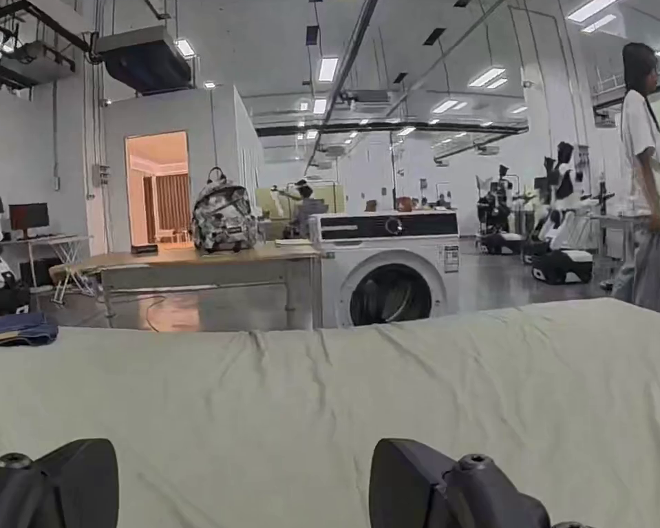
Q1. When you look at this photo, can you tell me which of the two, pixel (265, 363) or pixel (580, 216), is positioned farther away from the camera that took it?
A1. Pixel (580, 216)

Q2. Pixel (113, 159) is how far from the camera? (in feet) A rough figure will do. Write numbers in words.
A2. Nineteen feet

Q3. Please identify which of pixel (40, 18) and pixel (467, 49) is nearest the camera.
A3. Pixel (40, 18)

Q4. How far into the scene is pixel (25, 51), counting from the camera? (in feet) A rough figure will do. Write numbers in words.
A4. Twelve feet

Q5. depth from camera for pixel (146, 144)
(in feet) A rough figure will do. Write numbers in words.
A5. Twenty feet

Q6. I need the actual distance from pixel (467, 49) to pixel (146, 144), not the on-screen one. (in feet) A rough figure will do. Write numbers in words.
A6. Twenty-three feet

